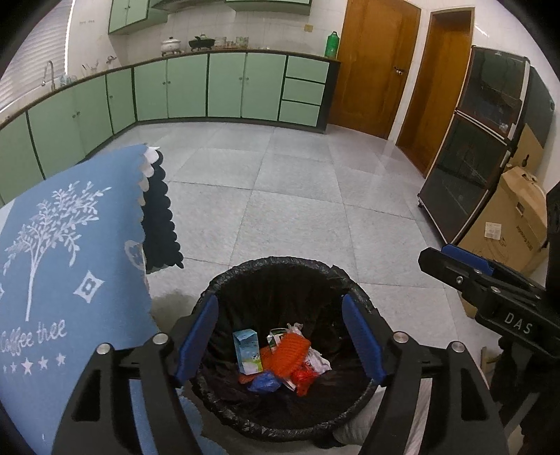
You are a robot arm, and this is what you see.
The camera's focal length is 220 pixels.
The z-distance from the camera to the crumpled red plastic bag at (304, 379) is 410 millimetres.
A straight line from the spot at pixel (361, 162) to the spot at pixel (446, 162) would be 711 millimetres long.
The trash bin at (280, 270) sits 415 millimetres from the camera.
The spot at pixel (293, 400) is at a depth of 355 millimetres.
